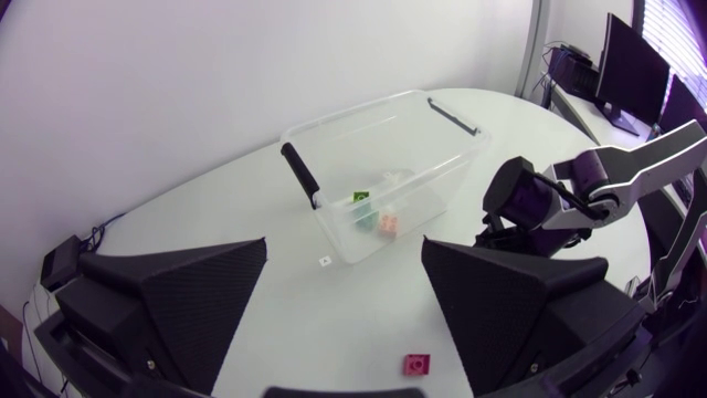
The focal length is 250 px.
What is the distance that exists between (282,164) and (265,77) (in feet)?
0.704

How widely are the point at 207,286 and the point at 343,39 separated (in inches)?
25.65

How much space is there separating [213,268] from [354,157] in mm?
401

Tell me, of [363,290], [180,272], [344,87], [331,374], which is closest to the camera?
[180,272]

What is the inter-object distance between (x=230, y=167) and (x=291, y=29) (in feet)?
1.224

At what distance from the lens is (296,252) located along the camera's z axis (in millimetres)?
420

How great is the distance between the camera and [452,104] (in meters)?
0.746

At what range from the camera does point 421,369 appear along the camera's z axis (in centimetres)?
25.4

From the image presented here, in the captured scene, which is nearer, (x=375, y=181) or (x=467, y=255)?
(x=467, y=255)

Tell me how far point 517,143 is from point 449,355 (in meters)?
0.594

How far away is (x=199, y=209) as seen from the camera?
50.4cm

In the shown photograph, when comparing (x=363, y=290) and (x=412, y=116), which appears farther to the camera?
(x=412, y=116)

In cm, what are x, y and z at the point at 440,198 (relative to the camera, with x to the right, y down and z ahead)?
(15.9, 3.0, 38.7)

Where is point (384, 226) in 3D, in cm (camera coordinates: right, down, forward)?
(5.9, 6.5, 34.8)

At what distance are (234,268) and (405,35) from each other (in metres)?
0.780

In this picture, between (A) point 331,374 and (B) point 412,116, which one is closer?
(A) point 331,374

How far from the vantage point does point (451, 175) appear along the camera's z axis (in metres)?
0.343

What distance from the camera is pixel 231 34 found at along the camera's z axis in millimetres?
434

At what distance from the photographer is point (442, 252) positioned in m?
0.089

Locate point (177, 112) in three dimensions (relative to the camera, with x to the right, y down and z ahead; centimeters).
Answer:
(-38.1, -15.7, 47.0)

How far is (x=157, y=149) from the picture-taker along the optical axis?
0.490 m

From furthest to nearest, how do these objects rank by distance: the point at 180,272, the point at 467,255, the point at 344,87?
1. the point at 344,87
2. the point at 467,255
3. the point at 180,272

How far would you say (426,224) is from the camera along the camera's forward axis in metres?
0.439
